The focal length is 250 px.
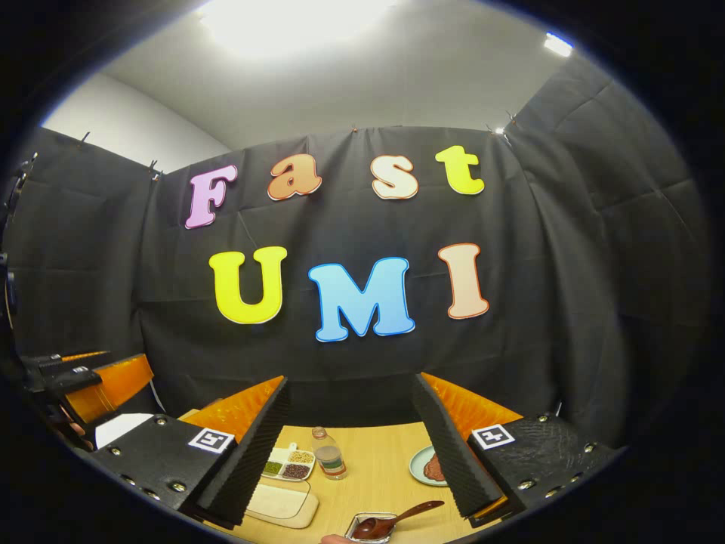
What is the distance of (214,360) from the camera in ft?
2.599

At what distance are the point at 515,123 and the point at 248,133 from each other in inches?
98.21

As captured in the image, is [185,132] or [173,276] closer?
[173,276]

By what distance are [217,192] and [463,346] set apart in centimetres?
124.8

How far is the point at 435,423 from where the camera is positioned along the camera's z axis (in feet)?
0.323

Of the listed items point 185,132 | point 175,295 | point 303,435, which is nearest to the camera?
point 303,435

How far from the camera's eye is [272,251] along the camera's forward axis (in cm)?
89.6

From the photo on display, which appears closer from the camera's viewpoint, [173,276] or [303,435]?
[303,435]

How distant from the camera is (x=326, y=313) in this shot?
849mm

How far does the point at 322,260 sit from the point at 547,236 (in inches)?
37.34

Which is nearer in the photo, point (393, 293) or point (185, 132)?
point (393, 293)

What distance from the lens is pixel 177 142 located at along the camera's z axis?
1466 mm

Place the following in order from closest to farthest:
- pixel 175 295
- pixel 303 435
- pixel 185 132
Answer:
1. pixel 303 435
2. pixel 175 295
3. pixel 185 132

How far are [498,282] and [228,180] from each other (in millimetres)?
1262

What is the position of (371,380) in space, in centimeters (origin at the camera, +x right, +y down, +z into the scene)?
(3.5, 43.8, 79.3)

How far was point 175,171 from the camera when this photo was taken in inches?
32.63

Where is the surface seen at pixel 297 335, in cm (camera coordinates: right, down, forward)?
(-23.2, 25.9, 83.4)

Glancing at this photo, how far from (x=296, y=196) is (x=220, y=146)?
2083 mm

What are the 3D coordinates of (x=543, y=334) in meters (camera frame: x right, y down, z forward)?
(0.736, 0.279, 0.754)

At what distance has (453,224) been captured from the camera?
3.007ft

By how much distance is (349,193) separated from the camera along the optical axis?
968 mm

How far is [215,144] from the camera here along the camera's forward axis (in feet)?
6.452

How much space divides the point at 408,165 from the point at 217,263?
0.955m
